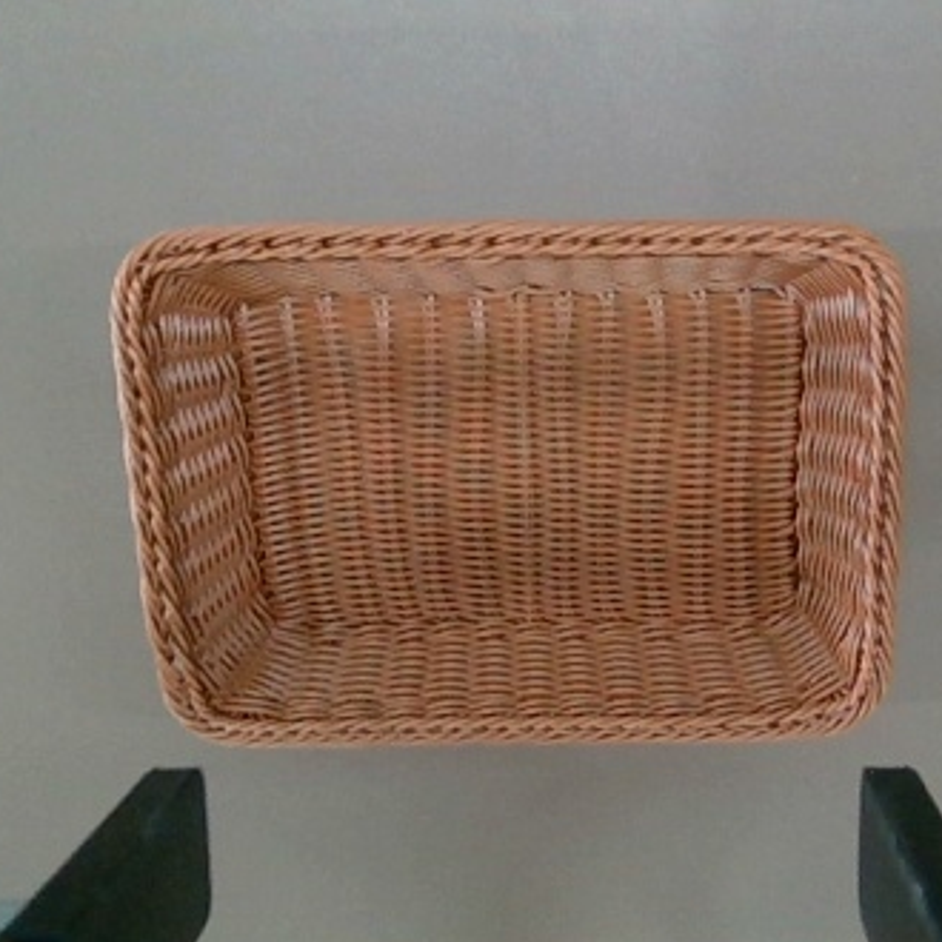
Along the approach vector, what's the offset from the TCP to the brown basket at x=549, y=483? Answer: 39 cm
